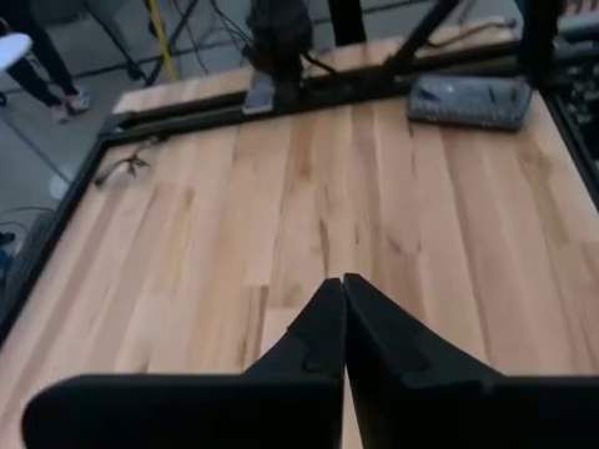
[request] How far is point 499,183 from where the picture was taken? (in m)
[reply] 0.504 m
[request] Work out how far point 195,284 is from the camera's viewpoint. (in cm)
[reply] 52.3 cm
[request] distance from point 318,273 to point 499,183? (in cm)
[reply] 25.4 cm
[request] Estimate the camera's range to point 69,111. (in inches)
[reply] 106.4 in
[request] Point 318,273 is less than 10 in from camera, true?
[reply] no
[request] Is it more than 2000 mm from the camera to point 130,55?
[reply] yes
